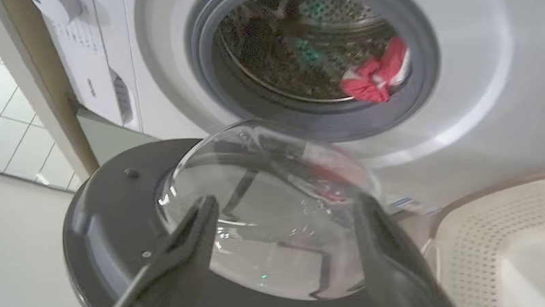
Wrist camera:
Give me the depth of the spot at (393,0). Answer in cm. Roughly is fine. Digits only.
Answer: 37
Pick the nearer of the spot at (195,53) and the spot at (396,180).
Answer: spot at (195,53)
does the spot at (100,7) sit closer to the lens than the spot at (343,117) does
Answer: Yes.
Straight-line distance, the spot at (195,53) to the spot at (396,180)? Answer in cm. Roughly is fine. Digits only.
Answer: 46
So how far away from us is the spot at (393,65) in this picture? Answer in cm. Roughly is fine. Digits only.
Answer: 55
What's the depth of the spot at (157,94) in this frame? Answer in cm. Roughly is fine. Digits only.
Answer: 58
